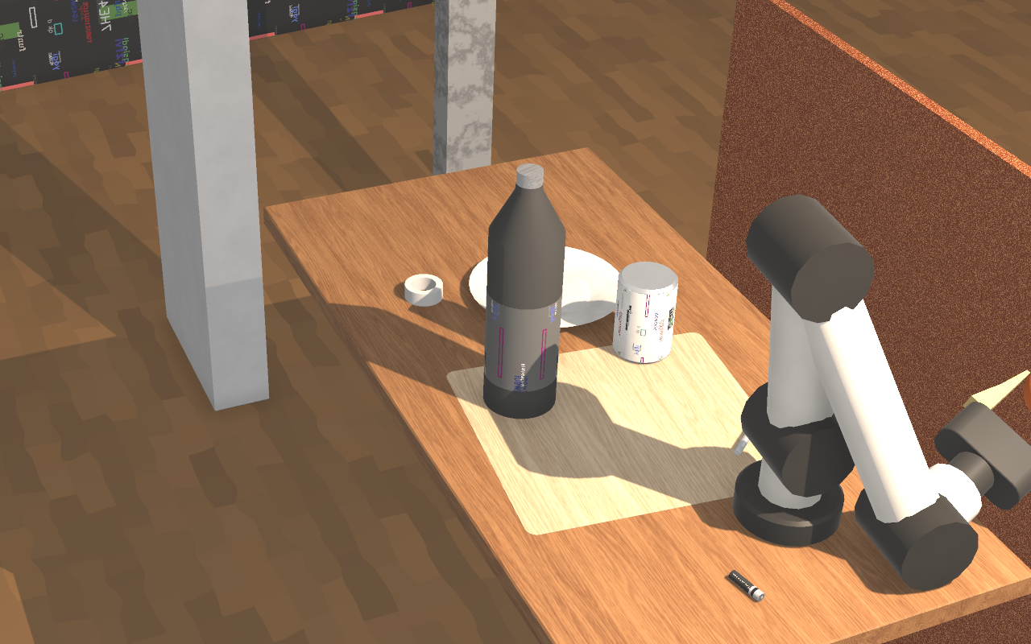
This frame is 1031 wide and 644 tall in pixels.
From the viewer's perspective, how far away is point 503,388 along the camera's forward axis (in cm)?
193.0

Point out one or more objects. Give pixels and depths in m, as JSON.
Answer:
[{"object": "can", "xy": [644, 312], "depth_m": 2.008}]

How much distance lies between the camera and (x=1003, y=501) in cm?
178.7

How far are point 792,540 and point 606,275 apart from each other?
1.828 feet

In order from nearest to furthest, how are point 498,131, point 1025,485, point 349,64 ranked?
1. point 1025,485
2. point 498,131
3. point 349,64

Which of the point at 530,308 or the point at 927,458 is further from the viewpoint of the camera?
the point at 927,458

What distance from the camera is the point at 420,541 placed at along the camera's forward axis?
2877 mm

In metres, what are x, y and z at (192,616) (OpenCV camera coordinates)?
(-0.531, 0.485, 2.701)

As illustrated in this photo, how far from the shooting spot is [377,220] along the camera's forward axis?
2328 mm

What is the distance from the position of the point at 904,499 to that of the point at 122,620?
1.479m

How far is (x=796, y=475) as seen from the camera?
1.722 meters

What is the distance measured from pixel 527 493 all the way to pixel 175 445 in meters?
1.404

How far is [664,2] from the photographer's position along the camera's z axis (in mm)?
4970

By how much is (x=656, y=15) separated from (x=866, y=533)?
10.908ft

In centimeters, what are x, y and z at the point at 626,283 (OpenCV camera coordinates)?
(13.5, -4.7, 200.6)

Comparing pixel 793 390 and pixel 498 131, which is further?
pixel 498 131

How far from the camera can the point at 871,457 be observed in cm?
167.4

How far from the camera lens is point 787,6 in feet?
7.969
